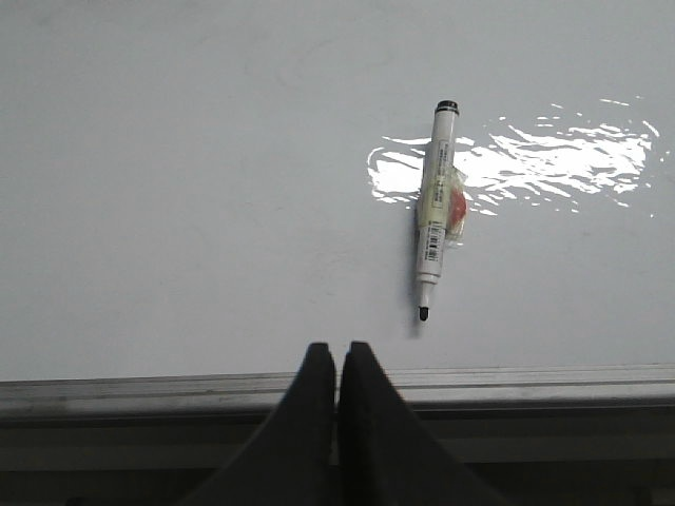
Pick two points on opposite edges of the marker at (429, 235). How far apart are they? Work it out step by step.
Physical size ≈ 13.4 cm
Endpoints: (419, 314), (448, 100)
Size in pixels = sqrt((448 - 419)^2 + (314 - 100)^2) = 216 px
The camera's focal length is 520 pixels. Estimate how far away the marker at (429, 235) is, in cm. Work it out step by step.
Distance from the camera = focal length * physical size / size in pixels = 520 * 13.4 / 216 = 32.3 cm
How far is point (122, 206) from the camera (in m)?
0.334
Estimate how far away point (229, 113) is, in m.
0.361
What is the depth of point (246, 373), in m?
0.295
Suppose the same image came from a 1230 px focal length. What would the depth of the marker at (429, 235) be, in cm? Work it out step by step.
Distance from the camera = focal length * physical size / size in pixels = 1230 * 13.4 / 216 = 76.3 cm
